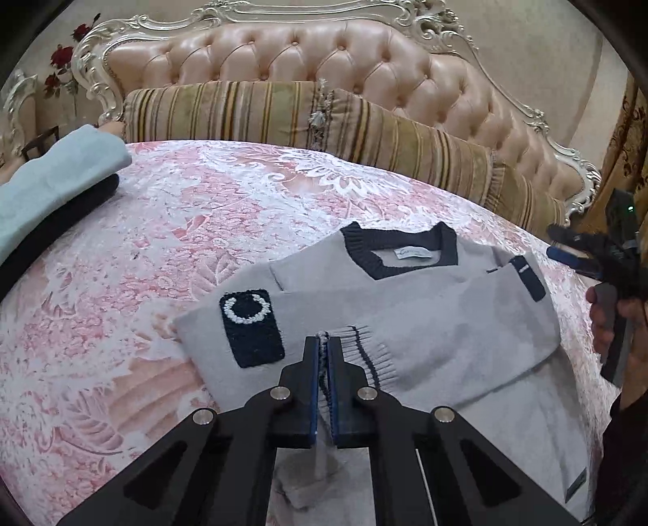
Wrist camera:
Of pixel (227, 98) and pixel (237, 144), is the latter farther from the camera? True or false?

false

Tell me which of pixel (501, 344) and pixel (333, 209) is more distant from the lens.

Comparing how far pixel (501, 344) and pixel (333, 209) are from the camera, the farther is pixel (333, 209).

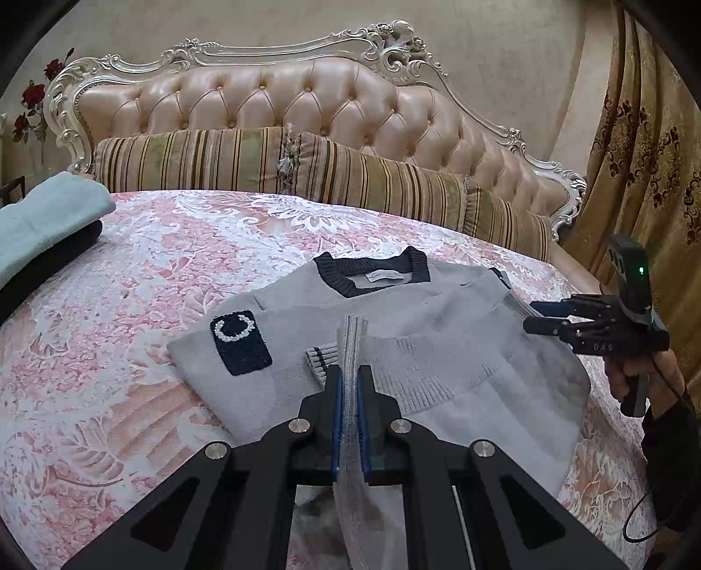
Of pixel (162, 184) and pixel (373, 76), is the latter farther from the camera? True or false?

true

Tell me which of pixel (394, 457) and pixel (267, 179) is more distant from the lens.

Comparing how far pixel (394, 457) and pixel (267, 179) are from the camera, the farther is pixel (267, 179).

